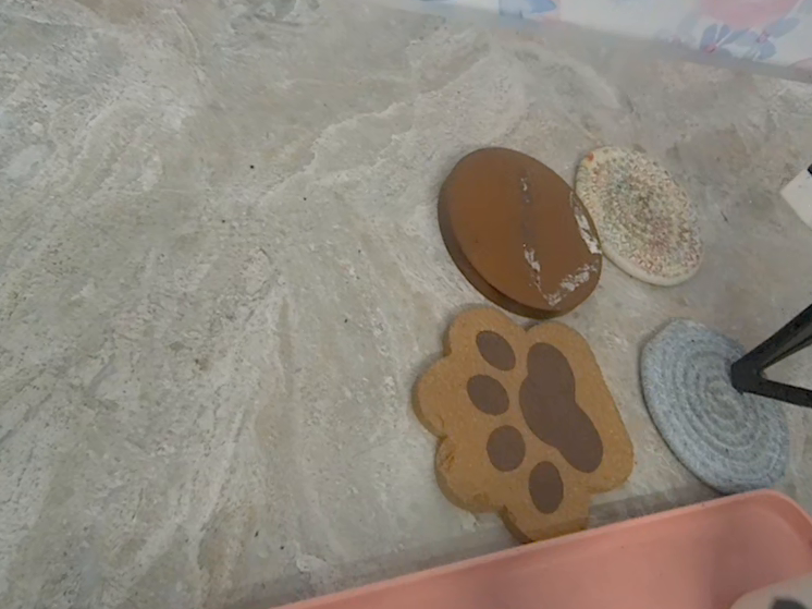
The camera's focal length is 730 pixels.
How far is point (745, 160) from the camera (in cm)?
59.1
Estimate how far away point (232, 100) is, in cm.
40.3
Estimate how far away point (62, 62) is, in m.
0.371
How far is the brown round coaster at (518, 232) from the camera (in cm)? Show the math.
Real size ≈ 10.4 cm
Edges: (465, 158), (571, 309)
Apparent size = √((571 − 465)² + (309 − 158)²) = 184 px
Depth = focal length × real size ÷ apparent size = 730 × 10.4 ÷ 184 = 41.3 cm
